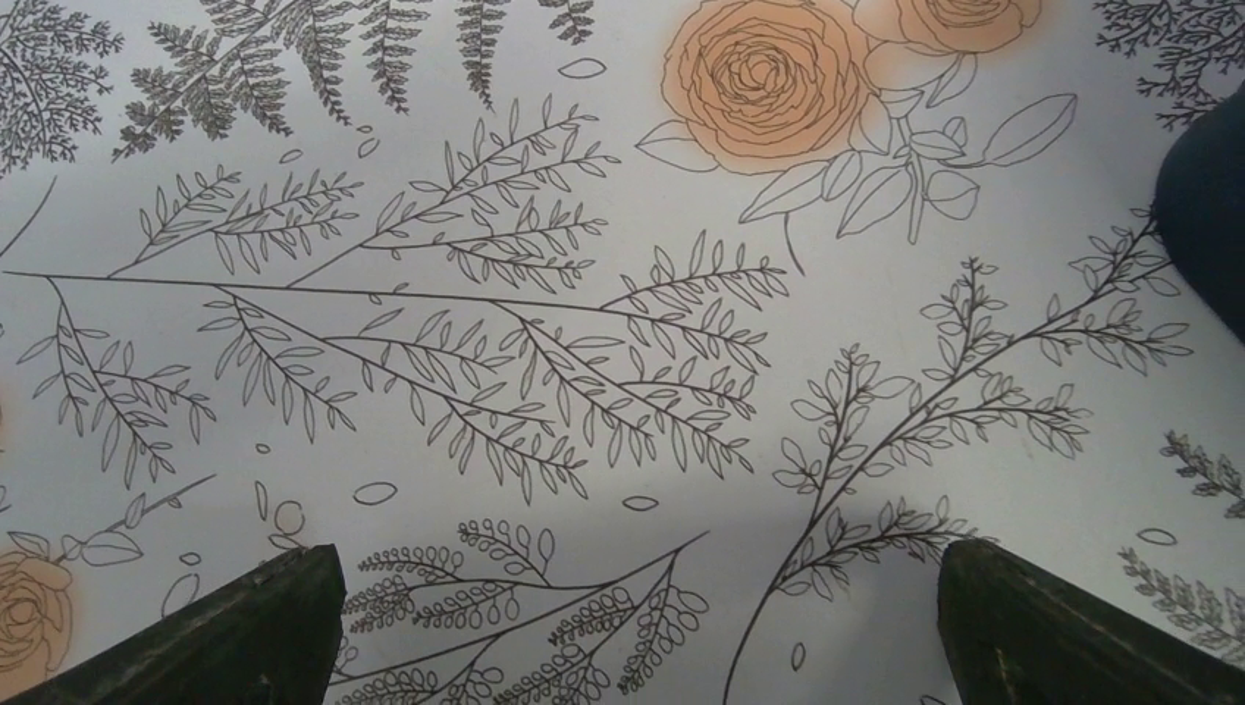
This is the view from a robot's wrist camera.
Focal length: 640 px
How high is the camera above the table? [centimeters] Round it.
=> It's 11 centimetres up.
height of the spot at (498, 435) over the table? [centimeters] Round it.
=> Its height is 0 centimetres.
